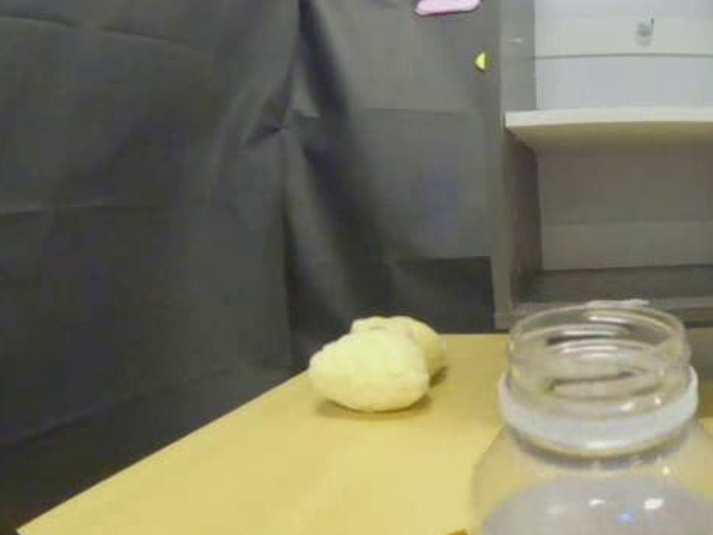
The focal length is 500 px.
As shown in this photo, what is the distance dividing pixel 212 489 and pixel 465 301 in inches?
32.00

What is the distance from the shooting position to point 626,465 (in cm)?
7.9

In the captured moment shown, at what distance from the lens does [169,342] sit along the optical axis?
3.335ft

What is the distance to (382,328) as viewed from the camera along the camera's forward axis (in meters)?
0.651

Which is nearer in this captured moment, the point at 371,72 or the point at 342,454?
the point at 342,454

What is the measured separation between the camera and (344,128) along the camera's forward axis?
1299 mm

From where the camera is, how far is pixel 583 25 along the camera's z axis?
2.161 feet

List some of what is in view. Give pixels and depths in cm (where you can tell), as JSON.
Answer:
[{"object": "clear bottle", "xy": [600, 529]}, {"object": "grey cabinet", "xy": [658, 123], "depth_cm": 38.7}, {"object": "pale yellow plush toy", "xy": [374, 364], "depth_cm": 59.4}]

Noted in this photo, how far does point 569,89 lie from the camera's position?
0.680 m

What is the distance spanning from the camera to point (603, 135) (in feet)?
1.540

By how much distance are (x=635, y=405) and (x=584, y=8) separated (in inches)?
32.85

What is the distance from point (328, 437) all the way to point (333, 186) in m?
0.863

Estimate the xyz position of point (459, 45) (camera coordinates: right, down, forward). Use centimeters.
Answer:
(22.8, -69.6, 121.9)

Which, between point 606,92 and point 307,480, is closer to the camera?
point 307,480

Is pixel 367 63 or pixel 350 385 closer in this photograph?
pixel 350 385

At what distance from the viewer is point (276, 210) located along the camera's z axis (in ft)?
4.291

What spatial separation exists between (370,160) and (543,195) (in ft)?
2.113

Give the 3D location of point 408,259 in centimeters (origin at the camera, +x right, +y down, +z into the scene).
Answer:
(12.7, -2.1, 118.7)
